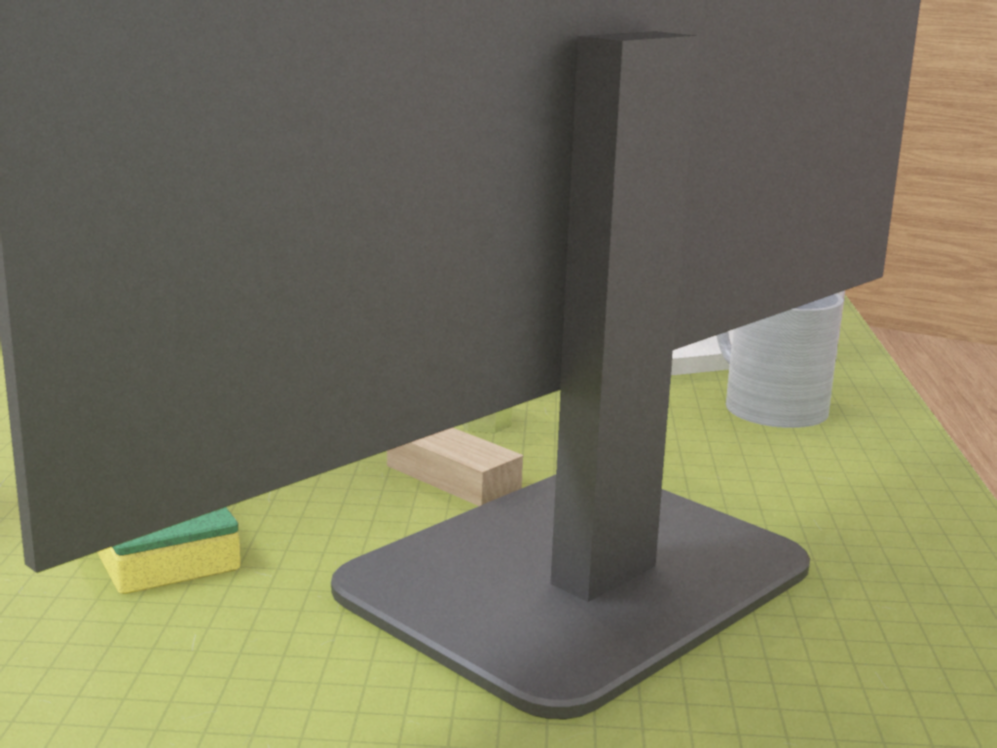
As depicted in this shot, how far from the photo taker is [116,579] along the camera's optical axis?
64.2 cm

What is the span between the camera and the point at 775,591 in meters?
0.655

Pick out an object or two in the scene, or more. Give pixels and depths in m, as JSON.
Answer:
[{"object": "block", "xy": [461, 466], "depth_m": 0.755}, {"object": "monitor", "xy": [430, 281], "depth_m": 0.531}]

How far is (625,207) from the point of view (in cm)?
57.0

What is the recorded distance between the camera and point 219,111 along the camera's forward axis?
0.436 m

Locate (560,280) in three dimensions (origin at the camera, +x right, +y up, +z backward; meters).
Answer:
(0.029, 0.044, -0.592)

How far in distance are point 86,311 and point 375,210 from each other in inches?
4.96

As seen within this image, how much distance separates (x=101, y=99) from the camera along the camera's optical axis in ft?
1.323

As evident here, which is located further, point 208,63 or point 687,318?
point 687,318

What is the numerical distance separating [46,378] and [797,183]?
0.457 metres

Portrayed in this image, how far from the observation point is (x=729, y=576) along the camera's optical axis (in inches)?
25.99

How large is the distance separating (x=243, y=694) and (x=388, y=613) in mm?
83

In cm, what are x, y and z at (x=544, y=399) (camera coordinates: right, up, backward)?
(3.4, -1.9, -92.2)

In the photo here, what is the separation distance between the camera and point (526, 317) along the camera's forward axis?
581mm

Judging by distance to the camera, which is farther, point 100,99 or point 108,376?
point 108,376

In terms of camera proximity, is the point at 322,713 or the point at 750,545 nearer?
the point at 322,713

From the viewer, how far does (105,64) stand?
40.1 centimetres

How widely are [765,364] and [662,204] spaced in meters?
0.314
